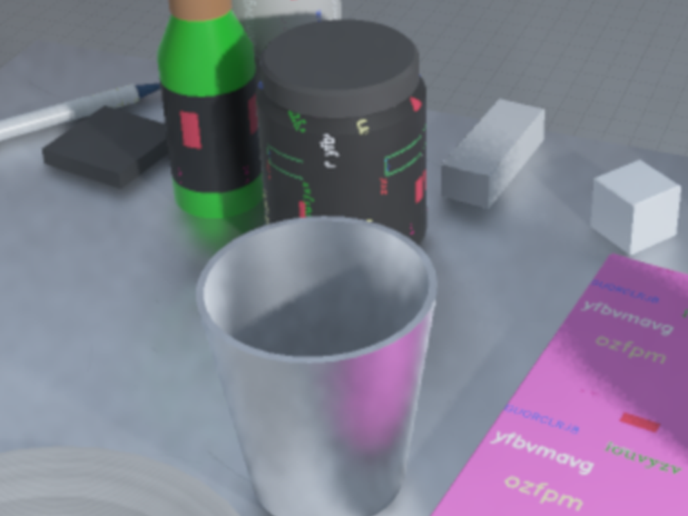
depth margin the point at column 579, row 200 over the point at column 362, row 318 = 6.2 in
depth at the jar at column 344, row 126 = 25.4 in
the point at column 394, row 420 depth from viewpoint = 21.2 in
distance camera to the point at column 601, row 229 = 28.1 in
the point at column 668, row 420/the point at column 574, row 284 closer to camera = the point at column 668, row 420
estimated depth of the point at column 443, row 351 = 25.6 in
